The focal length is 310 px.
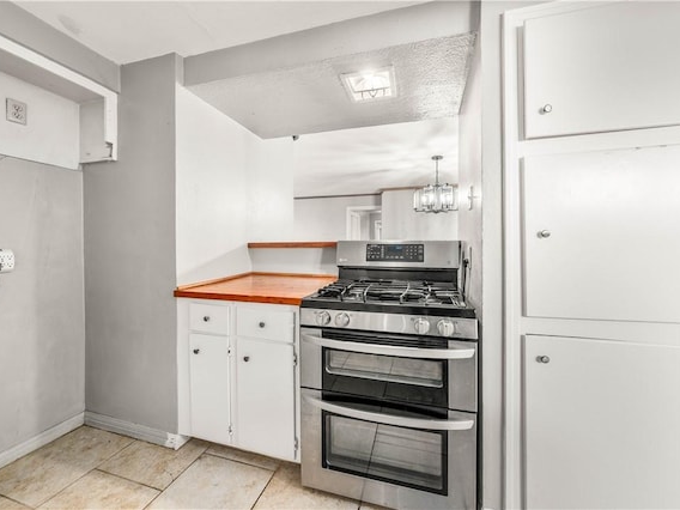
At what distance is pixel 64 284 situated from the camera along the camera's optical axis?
6.27 ft

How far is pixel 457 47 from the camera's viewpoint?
4.60ft

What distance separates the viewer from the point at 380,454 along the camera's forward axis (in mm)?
1340

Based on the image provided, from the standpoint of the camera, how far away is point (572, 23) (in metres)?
1.06

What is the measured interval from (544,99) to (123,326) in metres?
2.42

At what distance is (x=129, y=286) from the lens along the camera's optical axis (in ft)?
6.16

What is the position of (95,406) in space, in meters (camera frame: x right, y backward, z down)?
(-1.53, -1.98, 0.95)

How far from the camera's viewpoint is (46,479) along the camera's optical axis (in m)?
1.55

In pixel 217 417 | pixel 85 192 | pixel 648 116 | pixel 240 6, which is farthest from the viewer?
pixel 85 192

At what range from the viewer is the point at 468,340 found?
121 centimetres

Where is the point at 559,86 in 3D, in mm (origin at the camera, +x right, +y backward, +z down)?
(797, -1081, -608)

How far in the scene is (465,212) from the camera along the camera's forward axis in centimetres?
179

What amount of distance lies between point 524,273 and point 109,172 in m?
2.31

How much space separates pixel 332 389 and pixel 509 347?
30.5 inches

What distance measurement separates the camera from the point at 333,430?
1.41m

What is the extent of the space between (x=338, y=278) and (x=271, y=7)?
1524 mm

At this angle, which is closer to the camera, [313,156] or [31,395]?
[31,395]

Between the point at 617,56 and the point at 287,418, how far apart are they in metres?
1.98

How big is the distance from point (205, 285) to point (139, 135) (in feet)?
3.13

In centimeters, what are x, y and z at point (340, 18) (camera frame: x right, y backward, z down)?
(1, -148, -114)

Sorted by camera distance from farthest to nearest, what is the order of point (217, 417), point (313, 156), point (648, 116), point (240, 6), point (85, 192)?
point (313, 156), point (85, 192), point (217, 417), point (240, 6), point (648, 116)

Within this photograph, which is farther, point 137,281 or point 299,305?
point 137,281

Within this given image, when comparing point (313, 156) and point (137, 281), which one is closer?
point (137, 281)
